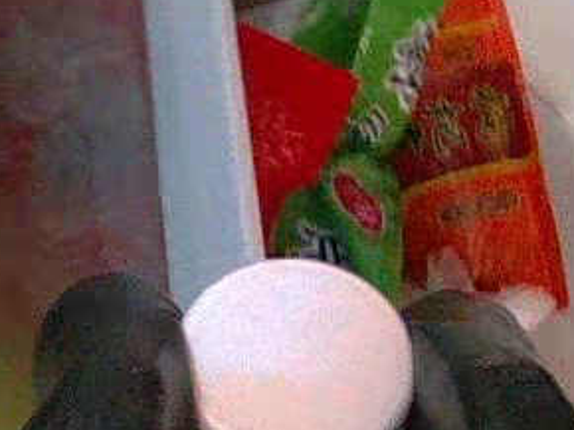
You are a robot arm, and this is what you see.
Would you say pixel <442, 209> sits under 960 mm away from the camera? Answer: Yes.
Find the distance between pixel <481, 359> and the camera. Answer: Approximately 78 mm.
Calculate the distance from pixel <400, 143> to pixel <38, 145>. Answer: Approximately 189 mm.
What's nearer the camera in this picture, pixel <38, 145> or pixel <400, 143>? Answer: Pixel <38, 145>.
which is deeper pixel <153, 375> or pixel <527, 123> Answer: Pixel <527, 123>.
